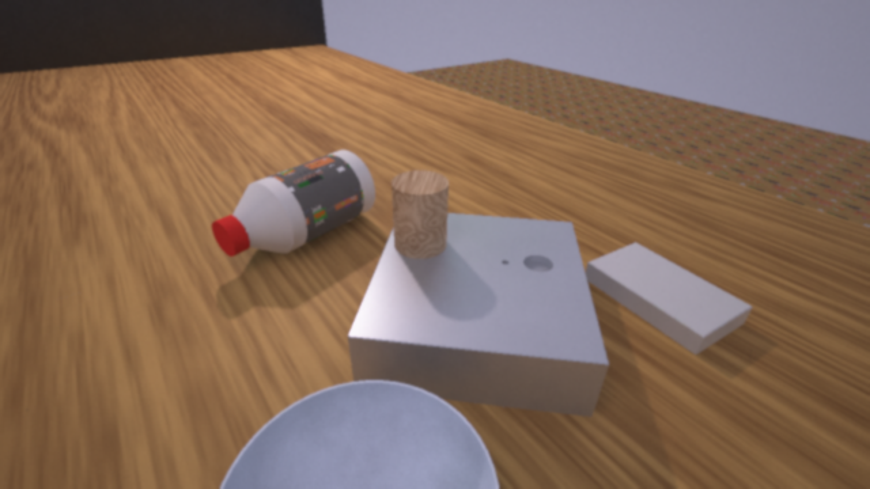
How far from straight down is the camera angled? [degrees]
57°.
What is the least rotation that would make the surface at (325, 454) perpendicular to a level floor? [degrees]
44°.
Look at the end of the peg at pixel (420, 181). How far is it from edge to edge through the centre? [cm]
3.8 centimeters.
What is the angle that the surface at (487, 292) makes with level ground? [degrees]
0°.
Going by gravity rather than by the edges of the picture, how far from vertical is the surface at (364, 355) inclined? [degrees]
0°.
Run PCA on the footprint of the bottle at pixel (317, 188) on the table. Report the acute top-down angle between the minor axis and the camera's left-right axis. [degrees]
37°.
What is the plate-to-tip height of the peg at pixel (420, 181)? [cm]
4.9 centimeters.
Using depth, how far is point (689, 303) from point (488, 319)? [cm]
15.5 centimeters.
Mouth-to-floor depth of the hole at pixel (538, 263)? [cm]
0.6 centimeters.
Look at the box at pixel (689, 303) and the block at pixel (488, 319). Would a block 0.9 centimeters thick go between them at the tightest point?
Yes.
